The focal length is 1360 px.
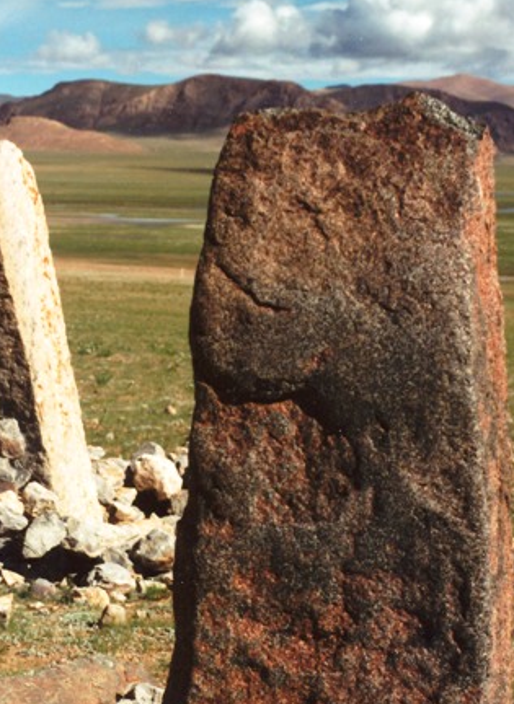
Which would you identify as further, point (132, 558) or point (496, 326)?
point (132, 558)

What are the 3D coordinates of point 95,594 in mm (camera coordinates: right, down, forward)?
(-1325, 1987, 11088)

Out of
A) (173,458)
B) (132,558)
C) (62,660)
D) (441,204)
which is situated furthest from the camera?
(173,458)

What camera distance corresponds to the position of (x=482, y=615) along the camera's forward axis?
223 inches

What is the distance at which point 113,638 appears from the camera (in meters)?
10.1

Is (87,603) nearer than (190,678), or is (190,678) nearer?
(190,678)

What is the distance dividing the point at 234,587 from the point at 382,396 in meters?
1.06

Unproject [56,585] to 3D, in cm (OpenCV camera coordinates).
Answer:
(-170, 198, 1143)

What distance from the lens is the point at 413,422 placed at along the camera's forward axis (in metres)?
5.67

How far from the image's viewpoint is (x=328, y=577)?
5.80 m

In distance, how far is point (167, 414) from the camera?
2060cm

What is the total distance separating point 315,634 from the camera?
19.2ft

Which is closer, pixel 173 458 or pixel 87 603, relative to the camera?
pixel 87 603

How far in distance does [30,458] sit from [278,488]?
766 cm

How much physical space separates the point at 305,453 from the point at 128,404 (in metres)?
15.8

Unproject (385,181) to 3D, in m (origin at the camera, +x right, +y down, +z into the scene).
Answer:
(0.54, -0.71, 5.71)

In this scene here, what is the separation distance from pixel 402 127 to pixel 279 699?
2.51 metres

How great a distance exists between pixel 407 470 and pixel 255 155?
1.50 m

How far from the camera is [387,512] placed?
18.7ft

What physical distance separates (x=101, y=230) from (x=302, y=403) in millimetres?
71208

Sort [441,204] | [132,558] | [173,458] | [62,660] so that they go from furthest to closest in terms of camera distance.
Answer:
[173,458] > [132,558] > [62,660] > [441,204]

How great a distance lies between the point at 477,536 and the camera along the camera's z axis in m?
5.63

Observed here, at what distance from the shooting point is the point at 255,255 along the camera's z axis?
5875mm
